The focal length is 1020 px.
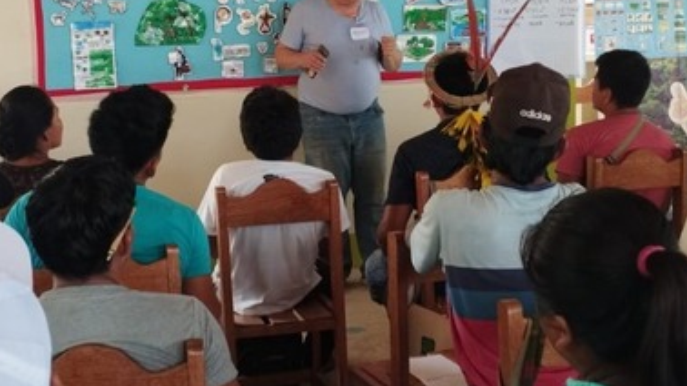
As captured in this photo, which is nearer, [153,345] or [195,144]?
[153,345]

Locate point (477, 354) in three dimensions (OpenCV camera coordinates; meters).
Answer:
(0.28, 0.33, 2.11)

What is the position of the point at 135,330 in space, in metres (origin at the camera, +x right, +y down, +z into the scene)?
(-0.34, 0.22, 1.65)

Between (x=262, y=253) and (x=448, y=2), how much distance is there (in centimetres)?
241

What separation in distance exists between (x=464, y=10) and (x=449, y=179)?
2.40 metres

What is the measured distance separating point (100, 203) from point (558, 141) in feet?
3.13

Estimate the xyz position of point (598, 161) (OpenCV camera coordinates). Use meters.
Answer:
(0.77, -0.10, 3.08)

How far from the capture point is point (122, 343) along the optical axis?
1.64 m

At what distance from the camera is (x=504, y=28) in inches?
209

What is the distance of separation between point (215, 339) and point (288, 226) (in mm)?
1442

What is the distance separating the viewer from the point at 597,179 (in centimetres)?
308

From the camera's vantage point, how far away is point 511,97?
2153 millimetres

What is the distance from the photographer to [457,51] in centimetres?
353

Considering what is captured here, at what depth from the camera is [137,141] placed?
258cm

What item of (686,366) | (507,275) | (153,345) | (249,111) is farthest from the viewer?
(249,111)

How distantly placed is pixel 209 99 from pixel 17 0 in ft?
3.19

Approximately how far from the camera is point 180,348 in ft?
5.47

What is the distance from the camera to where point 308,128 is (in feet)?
15.8

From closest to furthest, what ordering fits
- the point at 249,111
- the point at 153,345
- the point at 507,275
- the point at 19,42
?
the point at 153,345 → the point at 507,275 → the point at 249,111 → the point at 19,42

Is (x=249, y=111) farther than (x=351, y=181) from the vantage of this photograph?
No

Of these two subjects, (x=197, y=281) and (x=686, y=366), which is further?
(x=197, y=281)

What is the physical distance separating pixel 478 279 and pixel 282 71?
3002mm

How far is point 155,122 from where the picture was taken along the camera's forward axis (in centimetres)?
259
